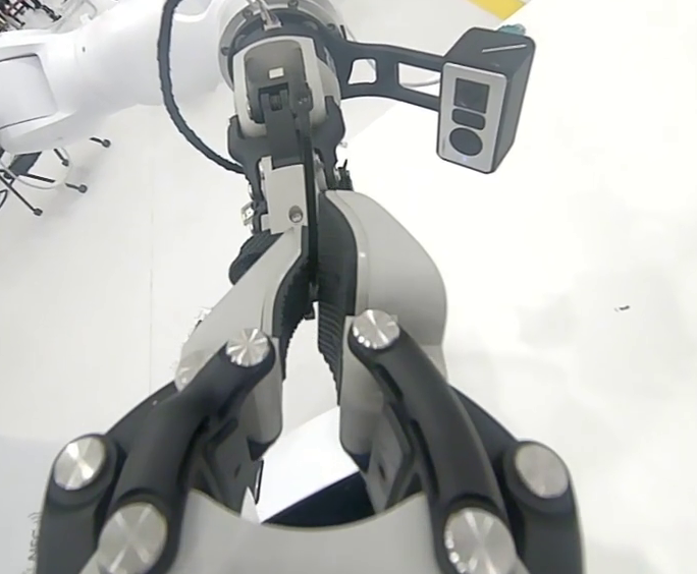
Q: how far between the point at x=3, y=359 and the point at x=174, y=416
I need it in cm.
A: 309 cm
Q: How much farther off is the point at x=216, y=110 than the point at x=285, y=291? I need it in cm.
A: 243 cm
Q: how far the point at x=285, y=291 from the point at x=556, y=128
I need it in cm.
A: 59 cm
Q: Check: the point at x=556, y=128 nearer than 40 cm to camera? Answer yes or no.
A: no
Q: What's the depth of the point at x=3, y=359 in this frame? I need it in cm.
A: 247 cm
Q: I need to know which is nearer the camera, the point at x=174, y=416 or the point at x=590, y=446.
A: the point at x=174, y=416
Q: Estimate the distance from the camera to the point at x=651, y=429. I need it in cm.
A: 42 cm
